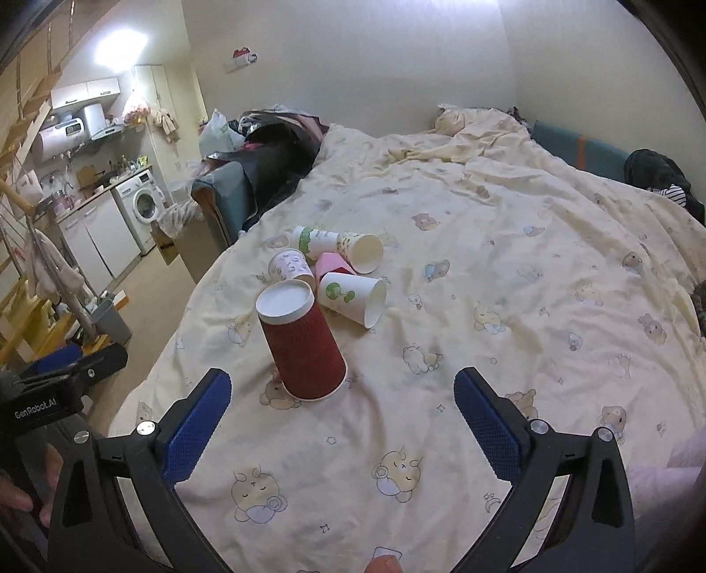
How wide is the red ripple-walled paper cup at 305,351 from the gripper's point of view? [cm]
roughly 6.6 cm

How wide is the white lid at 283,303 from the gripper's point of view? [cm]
roughly 5.9 cm

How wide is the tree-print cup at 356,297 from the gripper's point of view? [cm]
roughly 5.8 cm

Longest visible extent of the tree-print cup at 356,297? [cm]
Around 9.9 cm, longest side.

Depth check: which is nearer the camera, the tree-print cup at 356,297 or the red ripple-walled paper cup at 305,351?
The red ripple-walled paper cup, it seems.

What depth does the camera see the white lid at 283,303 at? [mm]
I'd say 263 mm.

